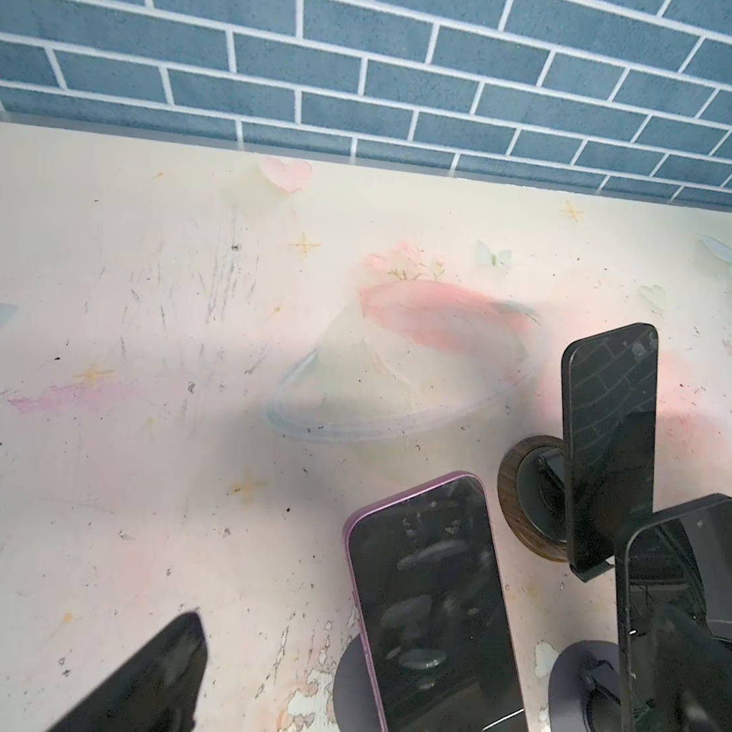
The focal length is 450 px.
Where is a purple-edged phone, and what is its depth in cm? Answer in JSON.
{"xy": [421, 541], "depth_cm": 20.2}
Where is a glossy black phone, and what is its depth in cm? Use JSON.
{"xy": [611, 361], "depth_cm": 27.1}
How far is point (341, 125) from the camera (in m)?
0.50
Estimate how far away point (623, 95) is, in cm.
51.4
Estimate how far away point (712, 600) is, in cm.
21.7
